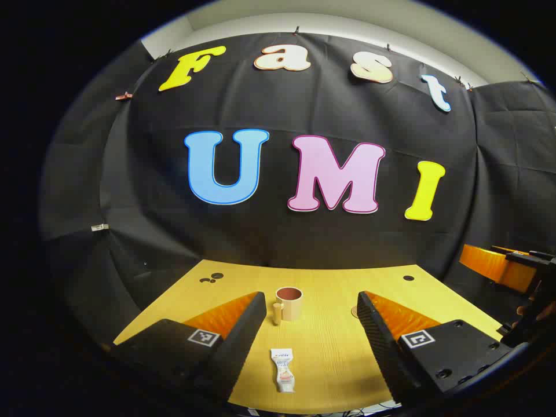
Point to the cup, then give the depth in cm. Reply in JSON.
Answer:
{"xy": [290, 303], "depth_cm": 45.6}

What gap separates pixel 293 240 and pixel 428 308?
2.053ft

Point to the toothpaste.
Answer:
(282, 370)

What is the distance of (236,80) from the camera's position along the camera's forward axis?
1.905ft

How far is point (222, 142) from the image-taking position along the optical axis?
65.3 cm

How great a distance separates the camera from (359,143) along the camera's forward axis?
0.604m

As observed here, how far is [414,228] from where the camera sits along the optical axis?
658 millimetres

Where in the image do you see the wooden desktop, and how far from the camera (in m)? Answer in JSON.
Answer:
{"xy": [337, 347], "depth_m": 0.340}

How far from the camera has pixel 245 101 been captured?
23.75 inches

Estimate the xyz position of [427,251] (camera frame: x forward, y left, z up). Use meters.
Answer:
(0.673, -0.727, -0.243)

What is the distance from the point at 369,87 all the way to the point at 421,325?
0.836 m

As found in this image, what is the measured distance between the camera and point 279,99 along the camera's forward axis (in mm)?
591

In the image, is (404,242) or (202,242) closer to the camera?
(404,242)

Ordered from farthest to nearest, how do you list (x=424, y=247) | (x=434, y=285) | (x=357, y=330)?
(x=424, y=247) → (x=434, y=285) → (x=357, y=330)

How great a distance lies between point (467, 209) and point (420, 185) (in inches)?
14.94

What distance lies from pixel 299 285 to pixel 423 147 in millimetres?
839

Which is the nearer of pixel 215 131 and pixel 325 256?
pixel 215 131

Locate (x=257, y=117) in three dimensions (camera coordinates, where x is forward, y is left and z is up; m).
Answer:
(0.617, 0.092, 0.384)

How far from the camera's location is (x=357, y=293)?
0.596 meters

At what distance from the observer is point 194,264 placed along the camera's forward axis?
854 mm
